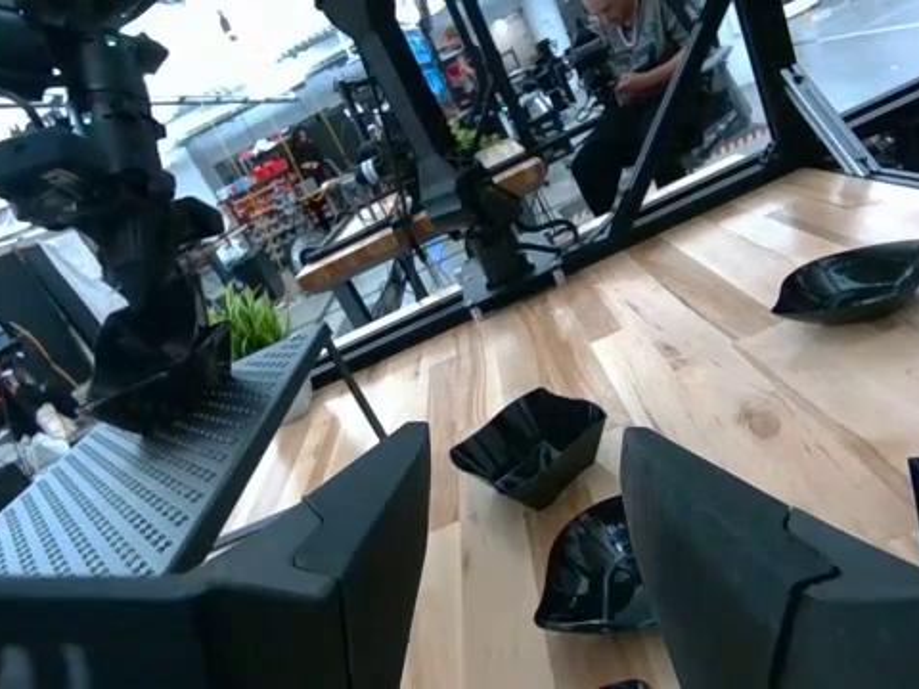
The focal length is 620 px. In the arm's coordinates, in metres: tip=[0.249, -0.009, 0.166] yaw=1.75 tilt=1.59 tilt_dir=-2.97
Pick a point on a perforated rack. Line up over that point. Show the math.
Perforated rack: at (121, 515)
Spot straight below the gripper: below the picture
Error right in the picture ≈ -0.238 m
Error up in the picture ≈ 0.180 m
Picture right, in the arm's axes = (cos(yaw), sin(yaw)) = (cos(1.75), sin(1.75)) = (-0.178, 0.984)
Picture up, in the arm's axes = (-sin(yaw), cos(yaw)) = (-0.984, -0.178)
Move = error right × picture right + error up × picture up = -0.238 × (-0.178, 0.984) + 0.180 × (-0.984, -0.178) = (-0.135, -0.266) m
Target = tip + move = (0.249, -0.009) + (-0.135, -0.266) = (0.114, -0.275) m
Distance to move = √((-0.135)² + (-0.266)²) = 0.298 m
Lined up before the move (within 0.02 m)? 0.298 ≥ 0.02, so no
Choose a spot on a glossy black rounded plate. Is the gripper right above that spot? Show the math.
Glossy black rounded plate: at (856, 284)
Spot straight below the gripper: below the picture
Error right in the picture ≈ 0.203 m
Error up in the picture ≈ 0.312 m
Picture right, in the arm's axes = (cos(yaw), sin(yaw)) = (cos(1.75), sin(1.75)) = (-0.178, 0.984)
Picture up, in the arm's axes = (-sin(yaw), cos(yaw)) = (-0.984, -0.178)
Move = error right × picture right + error up × picture up = 0.203 × (-0.178, 0.984) + 0.312 × (-0.984, -0.178) = (-0.343, 0.144) m
Target = tip + move = (0.249, -0.009) + (-0.343, 0.144) = (-0.094, 0.135) m
Distance to move = √((-0.343)² + 0.144²) = 0.372 m
Lined up (within 0.02 m)? 0.372 ≥ 0.02, so no
